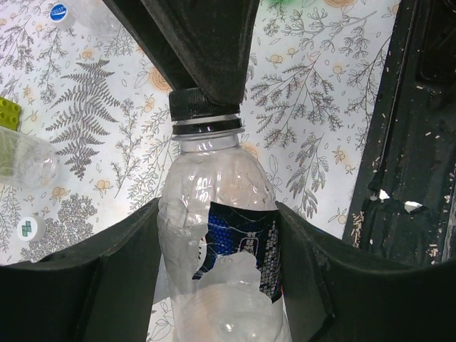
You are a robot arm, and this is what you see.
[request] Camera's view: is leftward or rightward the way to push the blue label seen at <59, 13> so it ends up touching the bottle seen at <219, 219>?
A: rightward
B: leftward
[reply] A
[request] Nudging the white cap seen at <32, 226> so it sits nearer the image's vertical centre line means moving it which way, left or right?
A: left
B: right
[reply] B
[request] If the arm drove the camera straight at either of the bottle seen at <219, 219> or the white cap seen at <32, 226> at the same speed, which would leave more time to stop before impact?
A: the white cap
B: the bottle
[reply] A
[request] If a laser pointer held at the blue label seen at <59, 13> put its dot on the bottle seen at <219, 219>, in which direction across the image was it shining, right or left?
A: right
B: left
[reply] A
